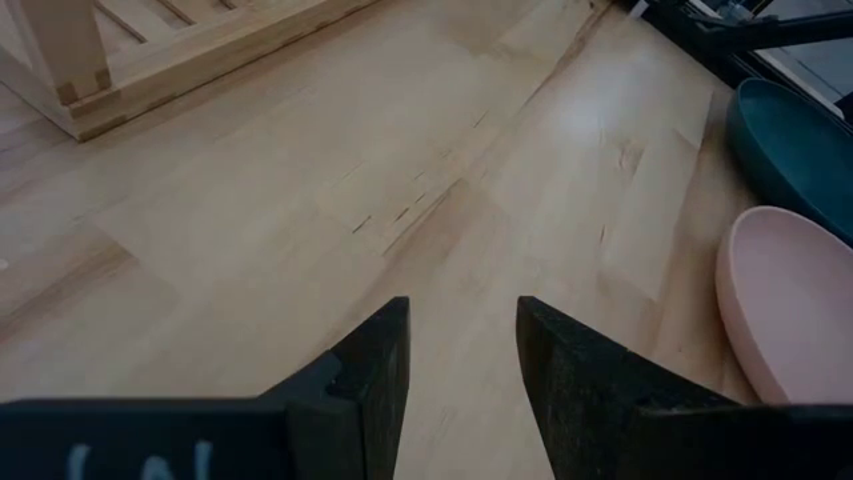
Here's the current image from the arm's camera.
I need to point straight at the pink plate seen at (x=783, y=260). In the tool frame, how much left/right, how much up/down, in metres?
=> 0.255 metres to the right, then 0.065 metres down
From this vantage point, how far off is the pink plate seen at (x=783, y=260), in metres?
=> About 0.321 metres
